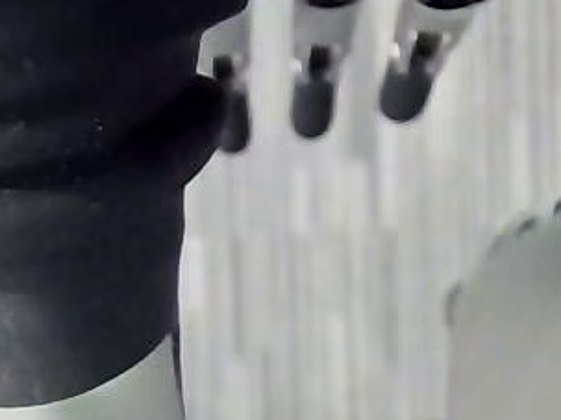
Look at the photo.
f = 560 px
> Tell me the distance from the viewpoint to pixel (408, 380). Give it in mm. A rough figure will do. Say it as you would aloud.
Five hundred fifty-six millimetres.
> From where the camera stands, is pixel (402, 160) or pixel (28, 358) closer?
Pixel (28, 358).
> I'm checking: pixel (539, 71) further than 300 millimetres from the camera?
Yep.
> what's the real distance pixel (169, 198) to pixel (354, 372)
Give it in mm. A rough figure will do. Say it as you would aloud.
Five hundred forty millimetres.
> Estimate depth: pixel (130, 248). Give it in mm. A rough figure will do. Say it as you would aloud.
Sixty-three millimetres.
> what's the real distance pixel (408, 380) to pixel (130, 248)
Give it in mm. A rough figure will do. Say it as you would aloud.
Five hundred thirty-eight millimetres.
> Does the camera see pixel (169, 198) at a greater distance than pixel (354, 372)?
Nope.
